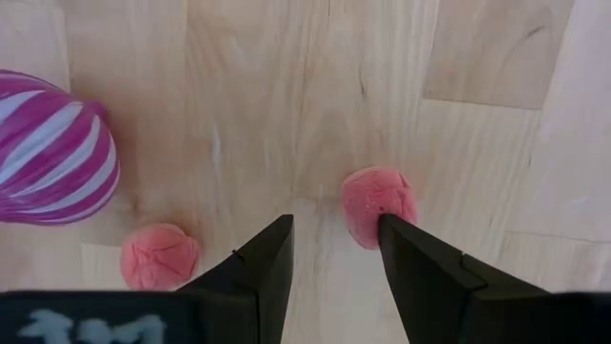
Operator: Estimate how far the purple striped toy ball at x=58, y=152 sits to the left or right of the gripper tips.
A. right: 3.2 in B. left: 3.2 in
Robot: B.
